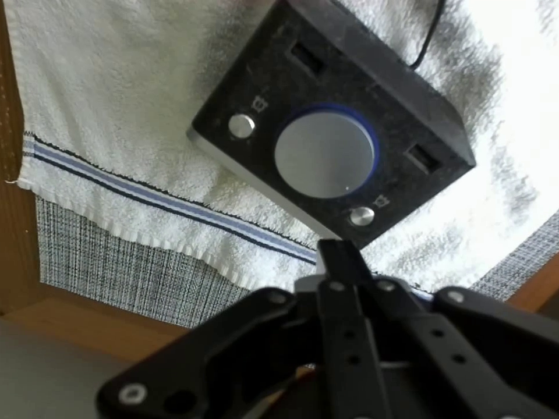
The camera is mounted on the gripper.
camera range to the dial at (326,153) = 167 mm.
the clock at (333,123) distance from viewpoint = 159 mm.
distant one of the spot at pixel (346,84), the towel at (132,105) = The towel at (132,105).
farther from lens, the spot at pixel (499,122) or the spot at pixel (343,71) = The spot at pixel (499,122).
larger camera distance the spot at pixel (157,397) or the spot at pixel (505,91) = The spot at pixel (505,91).
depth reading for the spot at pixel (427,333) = 98 mm.
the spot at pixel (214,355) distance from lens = 95 mm.
